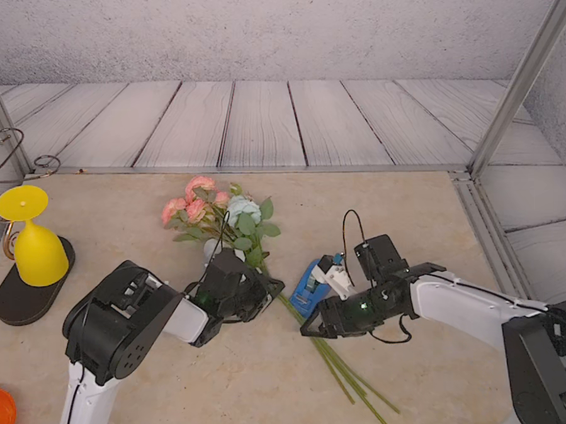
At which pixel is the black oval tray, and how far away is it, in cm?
(3, 292), 99.2 cm
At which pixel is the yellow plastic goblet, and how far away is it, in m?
(41, 259), 0.781 m
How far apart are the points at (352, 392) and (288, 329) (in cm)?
16.2
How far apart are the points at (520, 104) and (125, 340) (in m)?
1.03
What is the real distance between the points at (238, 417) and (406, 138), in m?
0.79
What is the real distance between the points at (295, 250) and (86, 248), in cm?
47.6
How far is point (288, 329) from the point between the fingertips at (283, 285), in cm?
9.2
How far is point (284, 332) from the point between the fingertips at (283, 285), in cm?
9.8
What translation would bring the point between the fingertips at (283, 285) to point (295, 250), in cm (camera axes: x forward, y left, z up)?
8.6, -3.7, 6.5
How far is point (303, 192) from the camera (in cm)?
119.5
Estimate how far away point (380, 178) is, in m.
1.23
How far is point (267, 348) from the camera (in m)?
0.93
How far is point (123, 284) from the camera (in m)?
0.60
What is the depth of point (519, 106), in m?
1.09
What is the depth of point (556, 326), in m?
0.52
